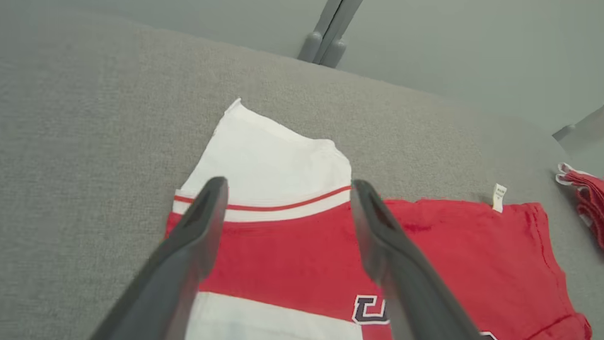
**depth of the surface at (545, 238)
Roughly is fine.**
~378 mm

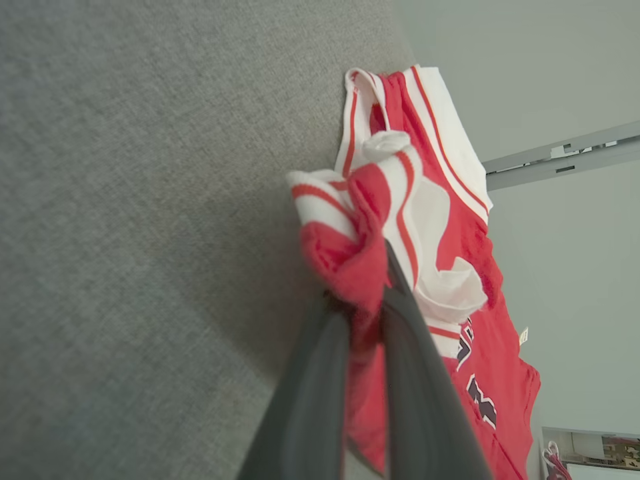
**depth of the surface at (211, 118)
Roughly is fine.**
~113 mm

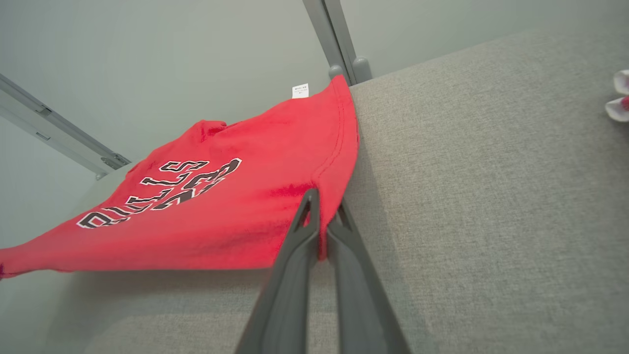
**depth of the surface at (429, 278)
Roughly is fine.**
~151 mm

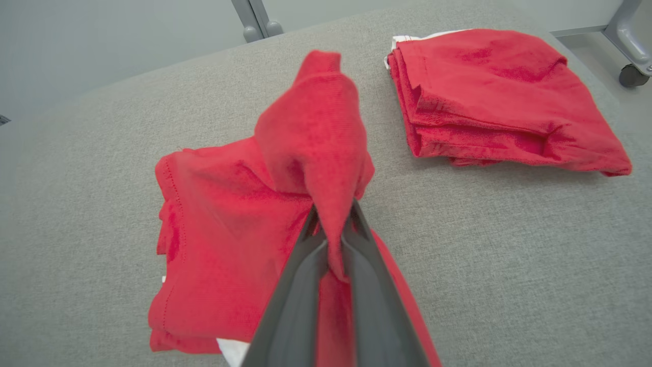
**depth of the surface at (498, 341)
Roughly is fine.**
~158 mm

